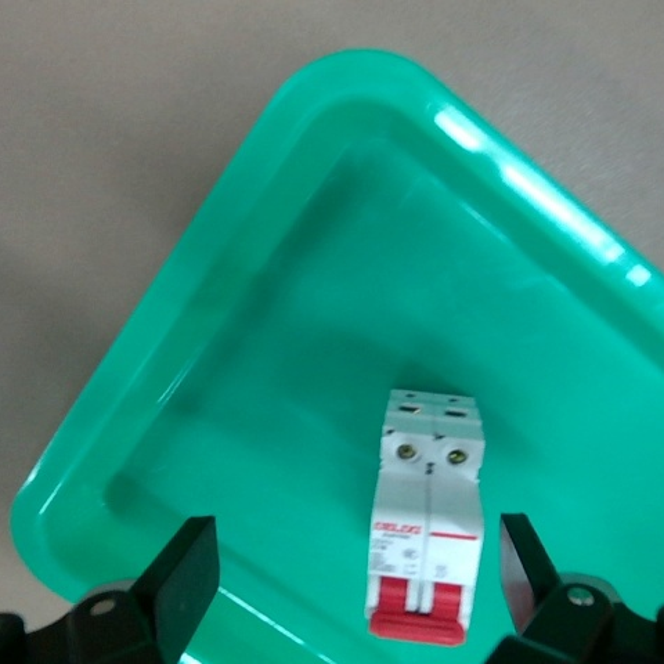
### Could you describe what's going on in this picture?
A shiny green tray with rounded corners sits at an angle on a plain greyish-brown surface. Inside it lies a white circuit breaker with a red switch lever. Two black gripper fingers reach in from the bottom of the view, on either side of the breaker.

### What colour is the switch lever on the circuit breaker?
Bright red

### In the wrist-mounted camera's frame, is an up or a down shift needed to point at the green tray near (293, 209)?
Up

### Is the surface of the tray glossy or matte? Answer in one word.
Glossy

